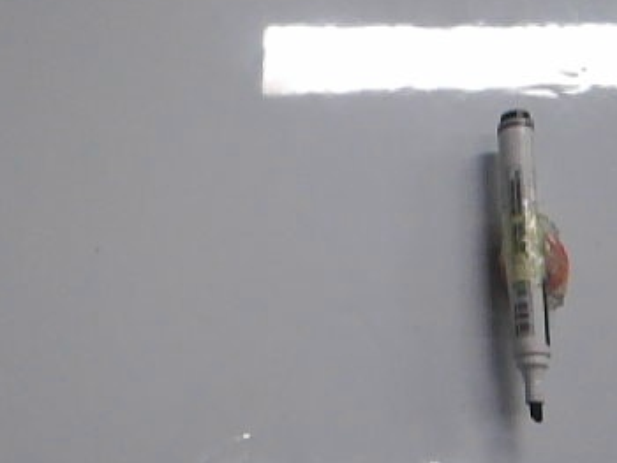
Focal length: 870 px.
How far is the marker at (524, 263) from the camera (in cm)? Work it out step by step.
True size ≈ 13.4 cm
Opposite edges: (510, 112), (539, 420)
Size in pixels = √((539 − 510)² + (420 − 112)²) = 309 px
Depth = focal length × true size ÷ size in pixels = 870 × 13.4 ÷ 309 = 37.7 cm
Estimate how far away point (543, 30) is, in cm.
41.9
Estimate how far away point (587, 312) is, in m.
0.372
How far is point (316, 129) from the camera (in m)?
0.393
